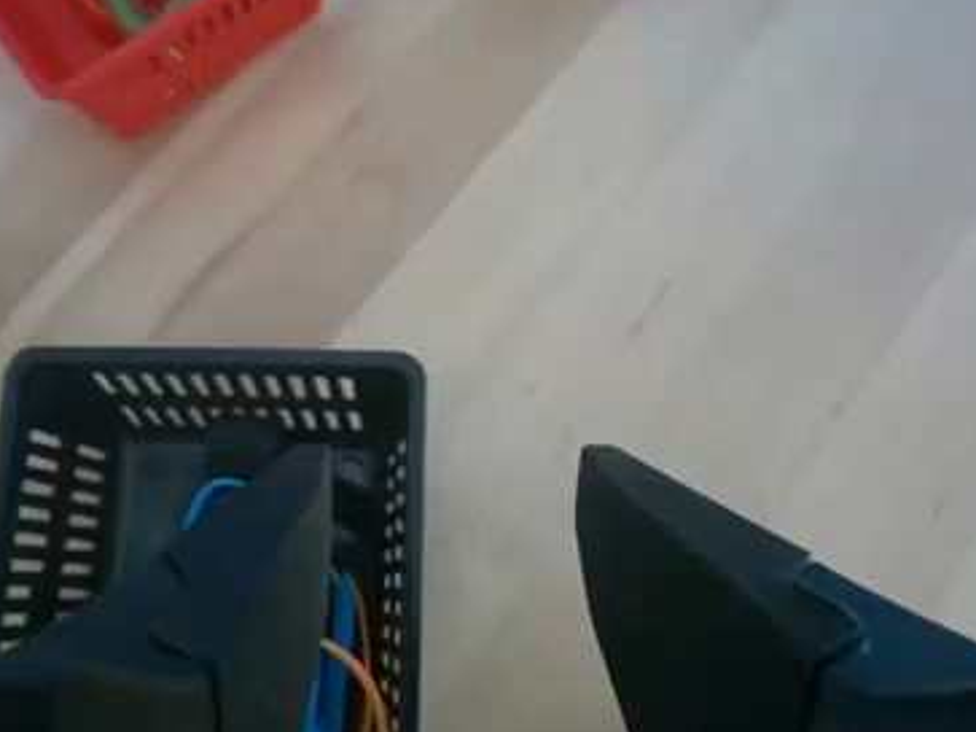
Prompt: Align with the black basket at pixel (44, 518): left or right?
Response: left

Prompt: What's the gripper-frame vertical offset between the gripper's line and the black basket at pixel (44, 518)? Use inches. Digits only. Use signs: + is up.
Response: -3.0

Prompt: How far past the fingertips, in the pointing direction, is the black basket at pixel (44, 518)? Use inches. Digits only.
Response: 4.4

